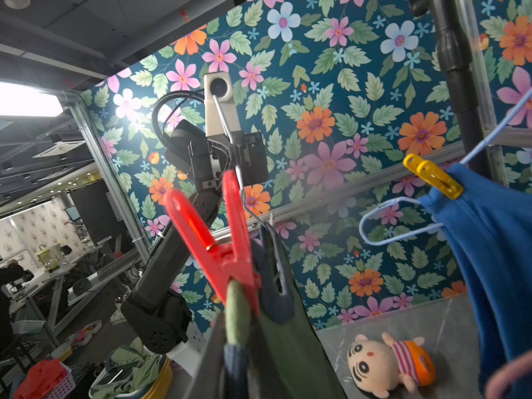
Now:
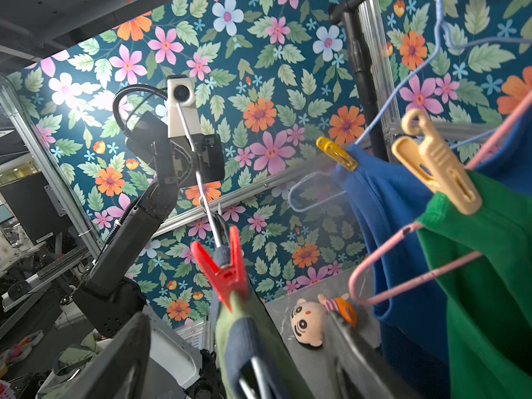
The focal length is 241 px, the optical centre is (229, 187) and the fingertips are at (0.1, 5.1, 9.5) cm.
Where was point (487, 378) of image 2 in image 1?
out of view
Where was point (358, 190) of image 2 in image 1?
[462, 223]
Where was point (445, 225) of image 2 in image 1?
out of view
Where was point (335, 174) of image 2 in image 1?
[429, 202]
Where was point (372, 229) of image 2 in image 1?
[480, 275]
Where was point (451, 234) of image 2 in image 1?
out of view
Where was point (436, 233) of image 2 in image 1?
out of view
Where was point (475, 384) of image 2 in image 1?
out of view
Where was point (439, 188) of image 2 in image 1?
out of view
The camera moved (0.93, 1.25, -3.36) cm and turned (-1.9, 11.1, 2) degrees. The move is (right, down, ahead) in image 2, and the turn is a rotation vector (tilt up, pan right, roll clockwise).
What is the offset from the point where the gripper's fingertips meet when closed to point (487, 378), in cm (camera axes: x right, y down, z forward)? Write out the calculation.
Same point in image 1: out of view, so can't triangulate
Depth by eye: about 20.3 cm
Right of the camera: about 21.7 cm
Down from the camera: about 15.1 cm
From the fingertips = (right, down, depth) - fingertips = (21.7, 15.1, 20.3) - (0.1, 5.1, 9.5) = (21.6, 10.0, 10.8) cm
Between the fingers? no
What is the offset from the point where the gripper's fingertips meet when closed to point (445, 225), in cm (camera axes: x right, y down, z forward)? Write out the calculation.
Same point in image 1: out of view, so can't triangulate
Depth by eye: about 14.9 cm
Right of the camera: about 13.3 cm
Down from the camera: about 2.2 cm
From the fingertips = (right, down, depth) - fingertips = (13.3, 2.2, 14.9) - (0.1, 5.1, 9.5) = (13.2, -2.9, 5.4) cm
Between the fingers? no
